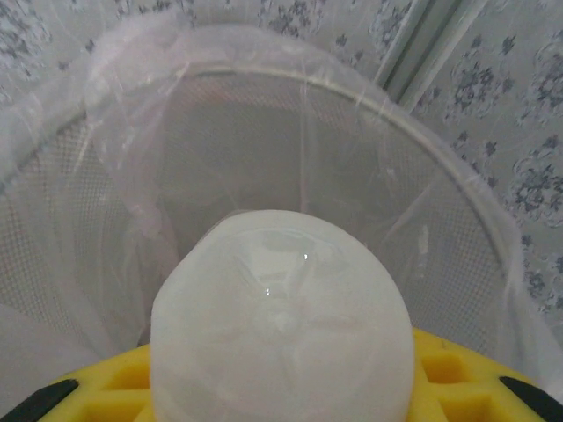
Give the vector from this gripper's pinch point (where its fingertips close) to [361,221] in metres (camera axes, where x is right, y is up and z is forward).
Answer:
(0.058, 0.027, 0.168)

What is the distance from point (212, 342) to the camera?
5.9 cm

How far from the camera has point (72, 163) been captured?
0.172 metres

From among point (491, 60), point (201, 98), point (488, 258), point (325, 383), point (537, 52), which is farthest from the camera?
point (491, 60)

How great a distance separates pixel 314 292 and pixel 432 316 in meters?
0.176

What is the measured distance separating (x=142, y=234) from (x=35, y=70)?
0.595 ft

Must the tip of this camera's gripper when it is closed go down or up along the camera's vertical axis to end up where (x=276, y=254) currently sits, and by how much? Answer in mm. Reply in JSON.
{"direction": "up", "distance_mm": 27}

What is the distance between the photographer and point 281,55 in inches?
8.11

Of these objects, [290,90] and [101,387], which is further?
[290,90]

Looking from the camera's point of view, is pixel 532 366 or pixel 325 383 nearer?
pixel 325 383

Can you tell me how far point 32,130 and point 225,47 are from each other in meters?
0.108

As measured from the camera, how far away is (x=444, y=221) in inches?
8.06

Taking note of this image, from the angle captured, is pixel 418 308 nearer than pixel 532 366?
No

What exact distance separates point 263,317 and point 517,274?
0.514 ft

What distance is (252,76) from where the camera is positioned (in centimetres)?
20.6

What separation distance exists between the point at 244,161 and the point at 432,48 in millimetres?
239

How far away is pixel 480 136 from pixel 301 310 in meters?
0.333

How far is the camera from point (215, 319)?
6.2 cm

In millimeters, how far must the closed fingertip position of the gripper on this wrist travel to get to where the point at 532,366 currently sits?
125

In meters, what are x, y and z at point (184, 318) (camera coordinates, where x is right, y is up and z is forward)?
(-0.018, -0.019, 0.062)

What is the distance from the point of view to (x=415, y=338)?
2.98 inches

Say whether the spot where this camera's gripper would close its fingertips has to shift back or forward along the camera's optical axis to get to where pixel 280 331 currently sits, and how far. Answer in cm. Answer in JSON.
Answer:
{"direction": "back", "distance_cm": 3.3}

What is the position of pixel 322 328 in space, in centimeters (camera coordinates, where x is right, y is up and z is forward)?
(0.7, -2.1, 6.1)

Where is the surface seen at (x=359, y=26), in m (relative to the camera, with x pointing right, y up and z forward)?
(0.076, 0.184, 0.339)

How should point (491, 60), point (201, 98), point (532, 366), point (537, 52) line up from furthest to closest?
point (491, 60)
point (537, 52)
point (201, 98)
point (532, 366)

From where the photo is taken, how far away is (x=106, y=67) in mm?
164

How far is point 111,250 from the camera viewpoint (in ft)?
0.764
